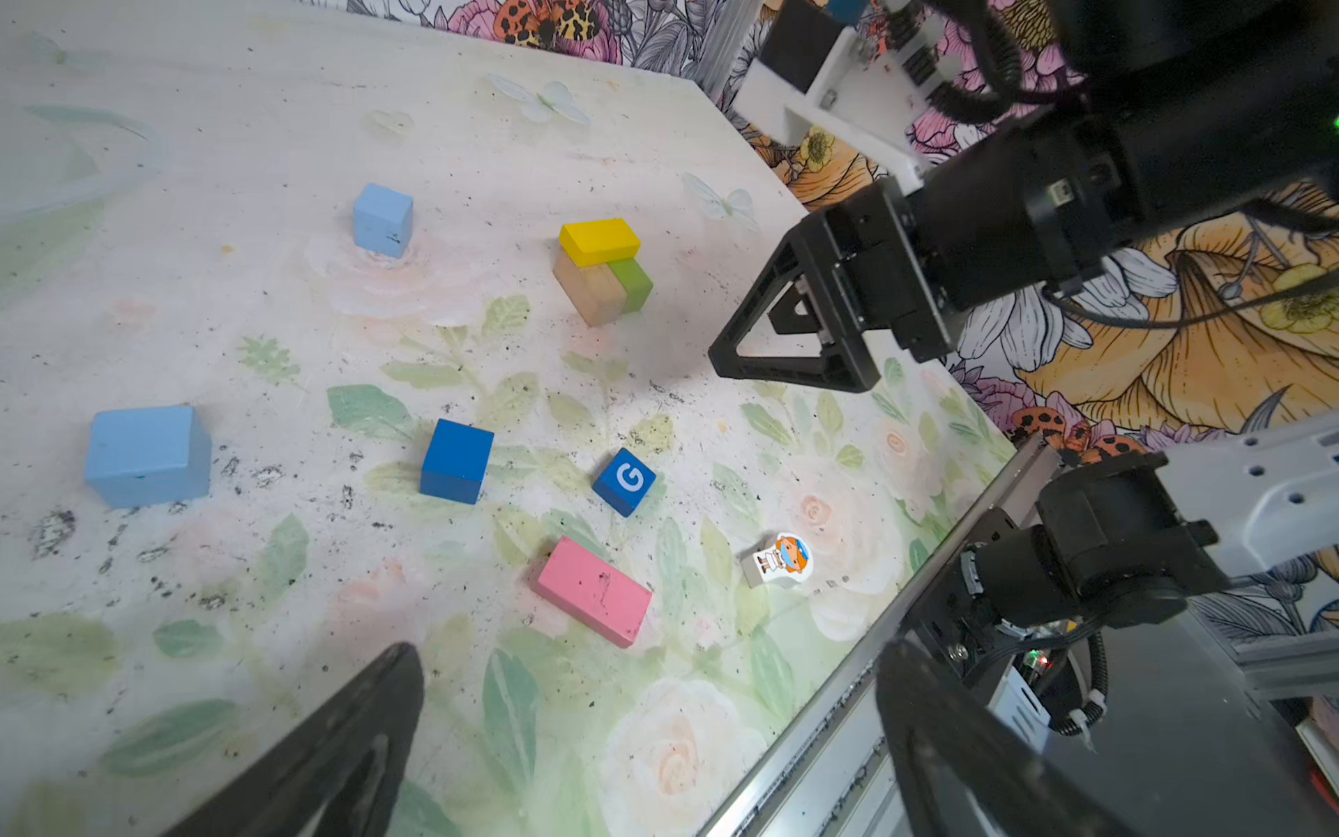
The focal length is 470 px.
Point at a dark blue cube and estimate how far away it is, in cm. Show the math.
Location: (462, 446)
Edge pixels: (426, 454), (485, 470)
Size in the image = sqrt((485 - 426)**2 + (470 - 454)**2) = 61 px
Physical size ~ 3.0 cm
Depth = focal length * physical size / size in the image = 470 * 3.0 / 61 = 23.1 cm
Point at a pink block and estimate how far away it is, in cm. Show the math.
Location: (583, 585)
Edge pixels: (547, 562), (641, 623)
Size in the image = sqrt((641 - 547)**2 + (623 - 562)**2) = 112 px
Physical size ~ 6.0 cm
Depth = focal length * physical size / size in the image = 470 * 6.0 / 112 = 25.2 cm
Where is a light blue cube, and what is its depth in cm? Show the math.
Location: (150, 448)
Edge pixels: (145, 409), (151, 504)
Size in the image = sqrt((151 - 145)**2 + (504 - 409)**2) = 95 px
Physical size ~ 3.9 cm
Depth = focal length * physical size / size in the image = 470 * 3.9 / 95 = 19.3 cm
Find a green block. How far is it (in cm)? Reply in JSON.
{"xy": [634, 280], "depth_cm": 38.6}
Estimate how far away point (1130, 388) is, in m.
0.535
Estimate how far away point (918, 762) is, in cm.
8.4
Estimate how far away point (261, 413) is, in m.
0.248
